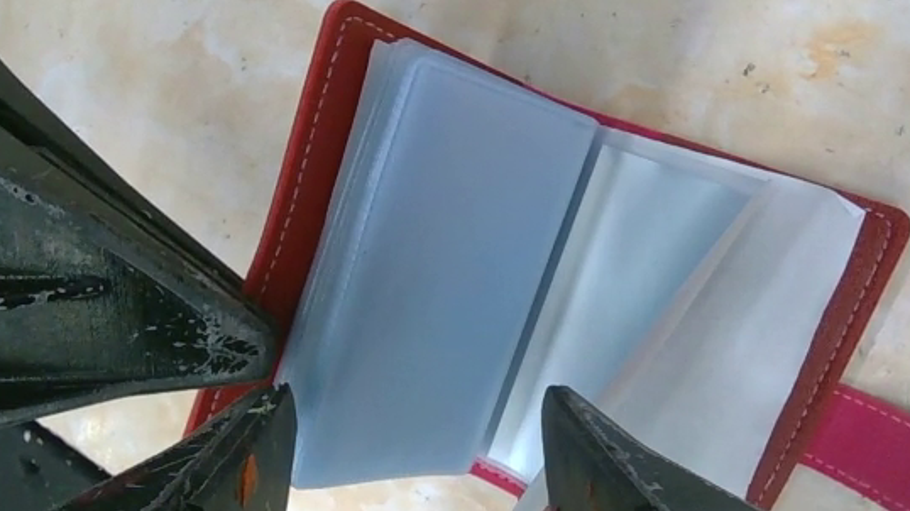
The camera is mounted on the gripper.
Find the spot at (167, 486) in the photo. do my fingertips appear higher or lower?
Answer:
Higher
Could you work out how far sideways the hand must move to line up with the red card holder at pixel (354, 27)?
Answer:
0.4 inches to the left
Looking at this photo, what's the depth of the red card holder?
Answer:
Around 5.4 inches
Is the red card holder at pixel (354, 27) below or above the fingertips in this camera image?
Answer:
Above
